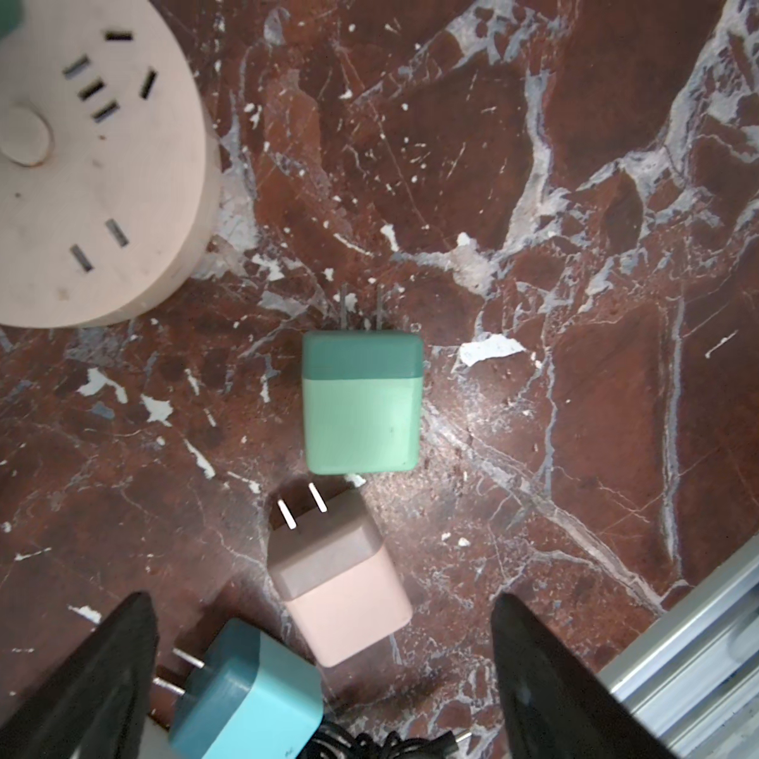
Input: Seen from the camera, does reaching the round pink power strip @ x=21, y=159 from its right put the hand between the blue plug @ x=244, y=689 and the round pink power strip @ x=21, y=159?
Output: yes
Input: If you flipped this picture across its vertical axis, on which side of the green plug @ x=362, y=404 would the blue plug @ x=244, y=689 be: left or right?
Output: right
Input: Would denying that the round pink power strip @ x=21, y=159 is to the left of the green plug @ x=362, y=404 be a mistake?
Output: yes
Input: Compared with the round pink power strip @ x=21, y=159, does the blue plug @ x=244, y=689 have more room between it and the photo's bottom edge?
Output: no
